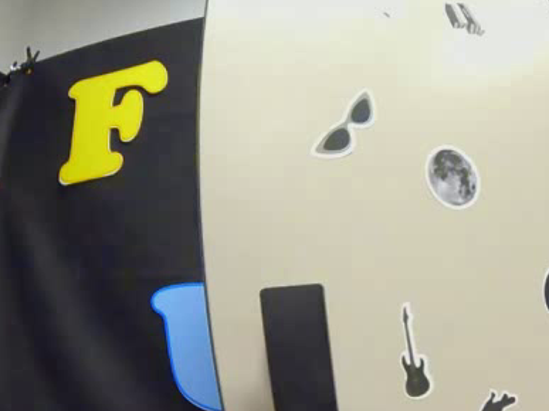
Q: Find the distance between the spot at (159, 211) and the camera. A rough figure will do. Don't use digits.
A: Eight hundred forty-seven millimetres
Q: From where this photo was taken, how far away is the spot at (109, 38)? A rough figure will do. Don't use digits.
A: One thousand twenty-four millimetres
Q: Work out whether the spot at (4, 136) or the spot at (114, 329) is the more distant one.
A: The spot at (4, 136)
Q: distance the spot at (64, 353) and the spot at (4, 136)
A rough figure will do. Don't use digits.
A: Five hundred ninety-three millimetres
Q: what depth is the spot at (85, 267) at
A rough figure will do. Don't use digits.
A: Eight hundred fifty-eight millimetres
